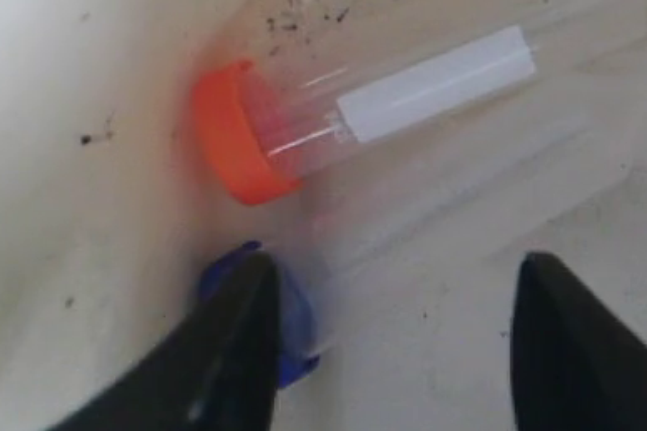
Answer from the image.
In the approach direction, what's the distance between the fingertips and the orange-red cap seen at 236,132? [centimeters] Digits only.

6.9

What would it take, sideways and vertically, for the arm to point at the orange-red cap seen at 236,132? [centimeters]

3.6 left; 0.1 up

